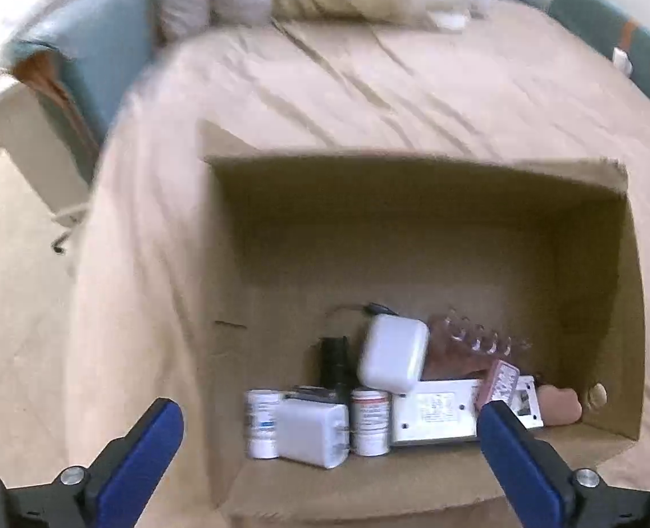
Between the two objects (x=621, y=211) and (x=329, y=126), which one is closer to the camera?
(x=621, y=211)

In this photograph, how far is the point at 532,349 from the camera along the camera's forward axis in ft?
0.84

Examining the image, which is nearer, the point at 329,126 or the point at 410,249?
the point at 410,249

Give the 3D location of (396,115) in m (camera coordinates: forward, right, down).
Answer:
(0.467, 0.100, -0.215)

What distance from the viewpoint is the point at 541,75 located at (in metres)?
0.60

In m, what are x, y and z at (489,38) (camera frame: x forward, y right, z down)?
(0.710, 0.420, -0.603)

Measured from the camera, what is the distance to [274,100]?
0.48 m

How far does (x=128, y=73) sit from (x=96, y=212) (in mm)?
318

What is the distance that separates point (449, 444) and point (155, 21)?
92.7 cm

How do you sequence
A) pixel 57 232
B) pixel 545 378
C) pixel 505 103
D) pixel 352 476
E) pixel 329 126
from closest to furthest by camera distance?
pixel 352 476, pixel 545 378, pixel 329 126, pixel 505 103, pixel 57 232

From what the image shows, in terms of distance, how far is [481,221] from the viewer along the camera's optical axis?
26.6cm

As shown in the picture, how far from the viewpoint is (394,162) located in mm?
182

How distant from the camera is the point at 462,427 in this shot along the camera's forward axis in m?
0.22

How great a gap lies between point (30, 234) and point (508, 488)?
142.7 centimetres

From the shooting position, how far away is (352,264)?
0.27 metres

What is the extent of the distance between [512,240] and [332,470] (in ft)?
0.78

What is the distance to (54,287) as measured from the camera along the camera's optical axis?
0.83m

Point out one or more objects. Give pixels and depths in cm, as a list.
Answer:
- pink bottle (501, 385): 22.4 cm
- white case (393, 354): 23.0 cm
- white charger plug (313, 434): 20.7 cm
- open cardboard box (592, 253): 22.4 cm
